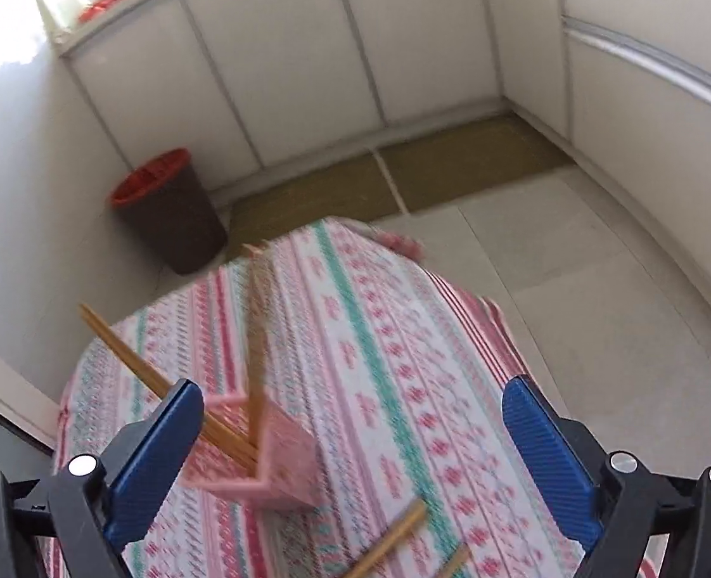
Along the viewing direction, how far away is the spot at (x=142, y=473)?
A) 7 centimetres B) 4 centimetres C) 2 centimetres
A

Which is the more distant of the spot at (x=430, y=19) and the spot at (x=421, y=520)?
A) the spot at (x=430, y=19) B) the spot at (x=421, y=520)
A

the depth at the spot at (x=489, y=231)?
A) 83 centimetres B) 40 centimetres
A

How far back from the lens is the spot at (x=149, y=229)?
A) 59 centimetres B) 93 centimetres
B

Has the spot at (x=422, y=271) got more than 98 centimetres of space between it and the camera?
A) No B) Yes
A

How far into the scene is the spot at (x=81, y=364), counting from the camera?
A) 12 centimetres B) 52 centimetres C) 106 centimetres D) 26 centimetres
B

